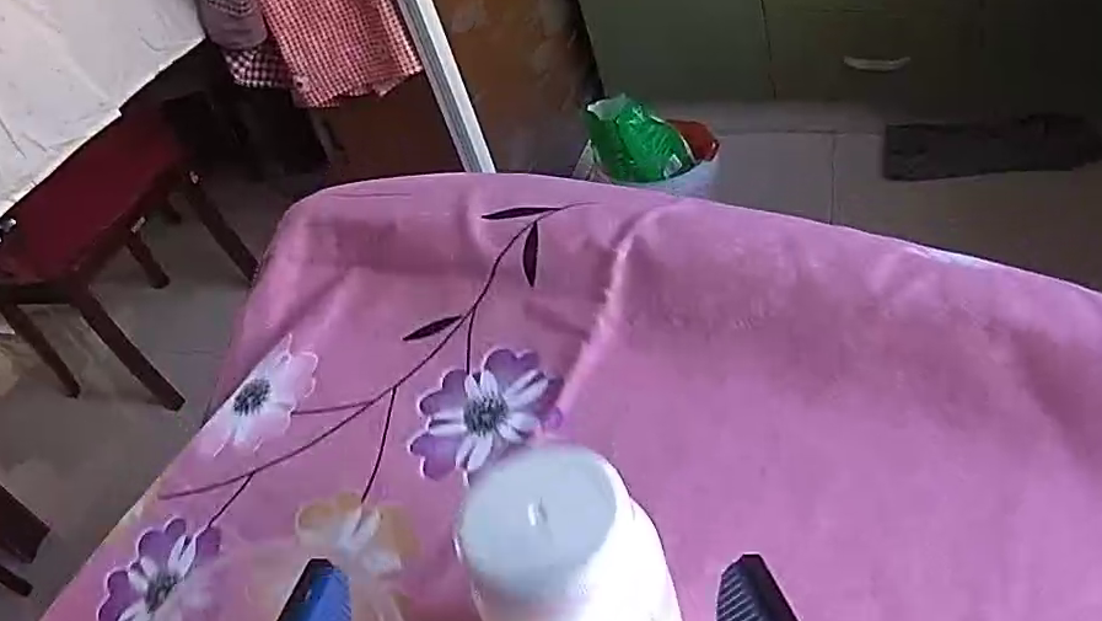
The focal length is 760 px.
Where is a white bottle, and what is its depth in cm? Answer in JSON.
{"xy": [578, 601], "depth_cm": 15.4}
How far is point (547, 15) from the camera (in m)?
1.459
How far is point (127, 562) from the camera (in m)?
0.307
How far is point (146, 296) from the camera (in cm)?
198.7
